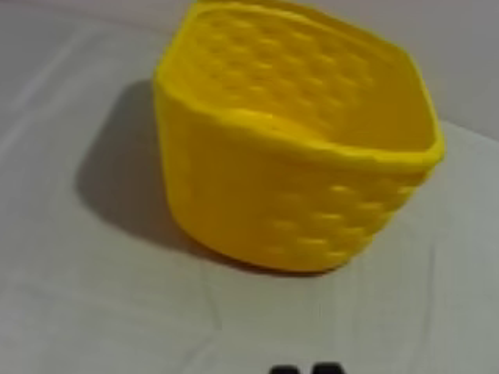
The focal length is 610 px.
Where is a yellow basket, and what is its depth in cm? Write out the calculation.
Pixel: (277, 183)
Endpoints: (155, 84), (412, 192)
Size in the image = √((412 - 155)² + (192 - 84)²) = 279 px
Physical size ≈ 17.3 cm
Depth = focal length · physical size / size in the image = 610 · 17.3 / 279 = 37.8 cm
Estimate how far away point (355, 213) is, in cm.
37.8
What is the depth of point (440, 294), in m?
0.465
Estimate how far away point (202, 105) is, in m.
0.325
